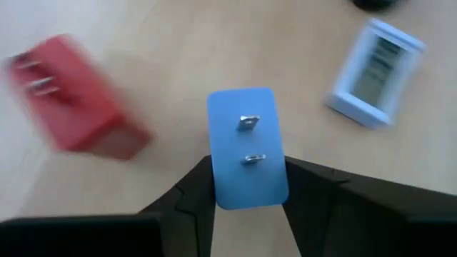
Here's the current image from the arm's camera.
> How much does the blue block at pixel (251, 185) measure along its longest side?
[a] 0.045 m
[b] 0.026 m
[a] 0.045 m
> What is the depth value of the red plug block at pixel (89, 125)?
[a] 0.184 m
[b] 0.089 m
[b] 0.089 m
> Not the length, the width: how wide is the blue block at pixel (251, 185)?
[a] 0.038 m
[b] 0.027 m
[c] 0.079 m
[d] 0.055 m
[b] 0.027 m
